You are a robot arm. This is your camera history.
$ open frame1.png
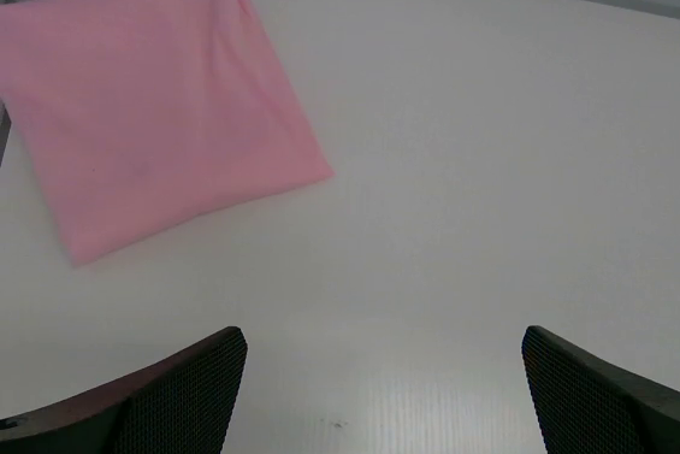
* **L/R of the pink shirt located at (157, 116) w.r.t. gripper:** left
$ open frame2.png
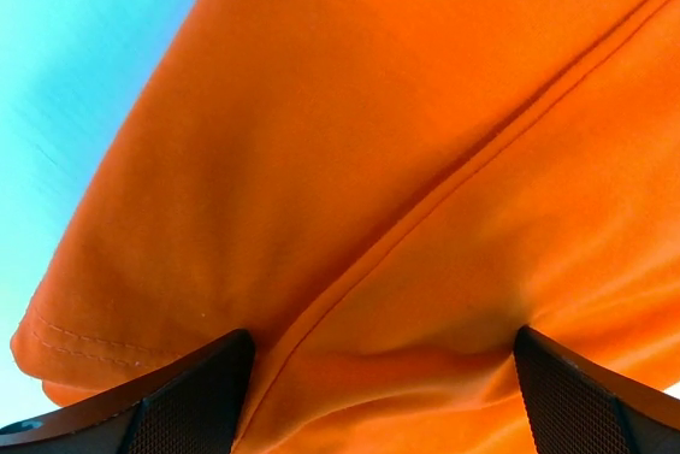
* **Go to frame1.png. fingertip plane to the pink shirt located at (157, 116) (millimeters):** 237
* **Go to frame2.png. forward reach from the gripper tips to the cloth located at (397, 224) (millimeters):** 6
